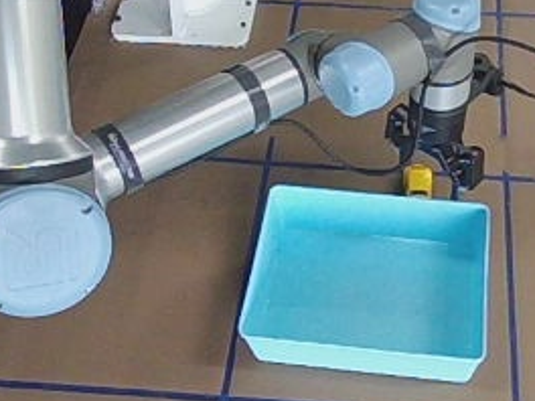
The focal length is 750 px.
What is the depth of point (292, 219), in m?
1.17
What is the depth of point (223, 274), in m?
1.14
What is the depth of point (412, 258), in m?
1.15
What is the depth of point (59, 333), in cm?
108.0
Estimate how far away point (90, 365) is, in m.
1.05
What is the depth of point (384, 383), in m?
1.03
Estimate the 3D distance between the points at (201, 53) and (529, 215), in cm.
67.4
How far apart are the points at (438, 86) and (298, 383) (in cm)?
45.6
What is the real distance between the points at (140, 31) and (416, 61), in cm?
79.2
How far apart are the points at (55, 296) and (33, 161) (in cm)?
11.5
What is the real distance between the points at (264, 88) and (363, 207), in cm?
32.1
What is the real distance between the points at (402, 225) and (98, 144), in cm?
52.0
